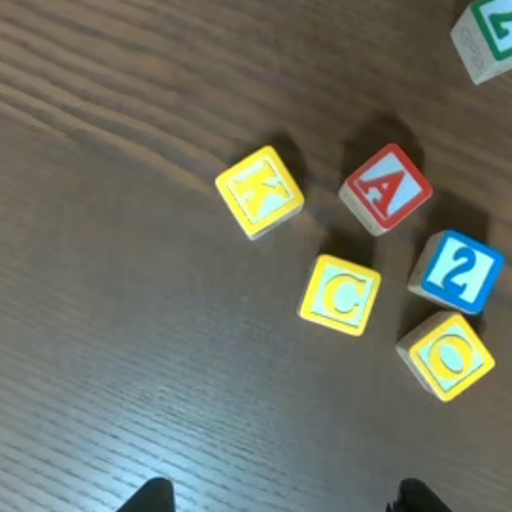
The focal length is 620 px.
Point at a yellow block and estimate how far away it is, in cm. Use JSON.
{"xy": [259, 189], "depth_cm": 27.1}
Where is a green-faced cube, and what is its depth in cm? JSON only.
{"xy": [503, 31], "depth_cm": 27.2}
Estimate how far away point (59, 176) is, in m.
0.300
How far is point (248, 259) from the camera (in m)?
0.301
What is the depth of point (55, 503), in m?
0.302
